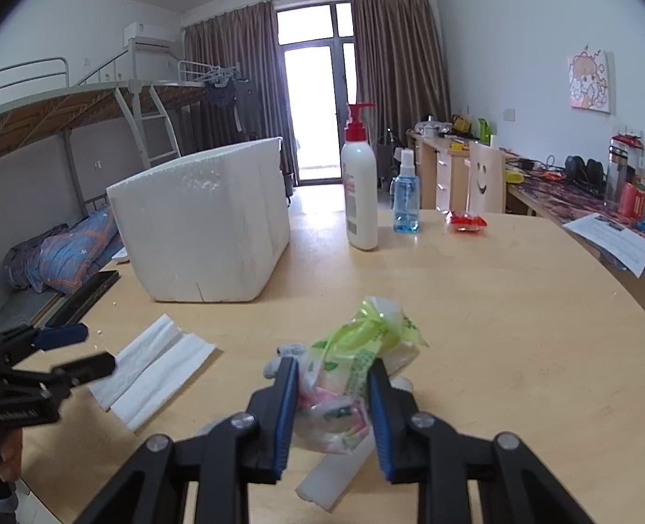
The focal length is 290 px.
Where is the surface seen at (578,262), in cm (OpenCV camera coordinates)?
(39.8, -1.2, 31.9)

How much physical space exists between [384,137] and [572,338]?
3409 millimetres

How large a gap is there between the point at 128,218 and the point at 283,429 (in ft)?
1.006

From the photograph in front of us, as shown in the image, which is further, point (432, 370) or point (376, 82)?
point (376, 82)

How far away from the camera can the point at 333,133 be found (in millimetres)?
3537

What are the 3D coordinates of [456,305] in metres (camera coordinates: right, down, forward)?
(0.138, 0.043, 0.273)

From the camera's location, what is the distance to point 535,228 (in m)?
0.435

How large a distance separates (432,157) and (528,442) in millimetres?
2460

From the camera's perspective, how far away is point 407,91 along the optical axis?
2.955 meters

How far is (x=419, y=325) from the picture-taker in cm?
25.5

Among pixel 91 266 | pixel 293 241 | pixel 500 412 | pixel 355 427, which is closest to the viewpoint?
pixel 355 427

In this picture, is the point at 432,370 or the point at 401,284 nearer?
the point at 432,370

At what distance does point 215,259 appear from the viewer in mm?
288

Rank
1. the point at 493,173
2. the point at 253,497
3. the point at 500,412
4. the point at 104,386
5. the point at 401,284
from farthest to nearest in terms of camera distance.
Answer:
the point at 493,173 → the point at 401,284 → the point at 104,386 → the point at 500,412 → the point at 253,497

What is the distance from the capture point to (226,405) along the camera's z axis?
19.4 centimetres

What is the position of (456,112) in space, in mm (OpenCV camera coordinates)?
(1477, -1731, 2714)

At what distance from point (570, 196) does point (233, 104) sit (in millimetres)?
3223

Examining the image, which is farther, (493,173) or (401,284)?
(493,173)

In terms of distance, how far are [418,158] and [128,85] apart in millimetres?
2474

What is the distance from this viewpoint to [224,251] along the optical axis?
0.926 feet

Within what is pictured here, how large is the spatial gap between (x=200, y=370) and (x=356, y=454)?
0.156m

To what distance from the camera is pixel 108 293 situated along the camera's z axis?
37.7 cm

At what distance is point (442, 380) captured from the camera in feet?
0.639
